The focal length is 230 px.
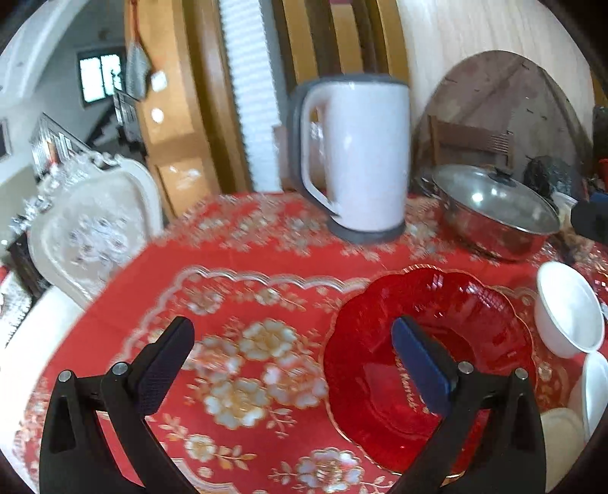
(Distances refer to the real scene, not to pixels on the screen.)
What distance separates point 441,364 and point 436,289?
0.176 m

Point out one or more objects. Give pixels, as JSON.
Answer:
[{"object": "cream plate", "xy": [559, 429]}, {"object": "white bowl", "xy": [570, 312]}]

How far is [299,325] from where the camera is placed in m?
0.251

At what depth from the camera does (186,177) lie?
1002 mm

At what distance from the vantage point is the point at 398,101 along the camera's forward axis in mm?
238

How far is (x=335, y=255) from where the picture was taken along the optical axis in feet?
1.120

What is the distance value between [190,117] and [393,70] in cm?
83.1

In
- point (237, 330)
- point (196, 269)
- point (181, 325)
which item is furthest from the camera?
point (196, 269)

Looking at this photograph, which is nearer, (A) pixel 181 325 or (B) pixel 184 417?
(A) pixel 181 325

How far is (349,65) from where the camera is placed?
64.6cm

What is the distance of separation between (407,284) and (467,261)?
16.2 cm

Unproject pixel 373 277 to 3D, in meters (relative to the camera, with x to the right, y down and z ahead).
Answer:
(0.105, 0.037, 0.293)

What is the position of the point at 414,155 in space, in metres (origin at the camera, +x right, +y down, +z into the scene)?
(0.503, -0.390, 0.825)

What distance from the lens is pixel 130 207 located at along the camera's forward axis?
606 millimetres

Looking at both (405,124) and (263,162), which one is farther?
(263,162)

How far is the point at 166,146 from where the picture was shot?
917 mm

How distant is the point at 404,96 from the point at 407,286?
24.5cm

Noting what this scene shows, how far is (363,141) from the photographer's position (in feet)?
0.897
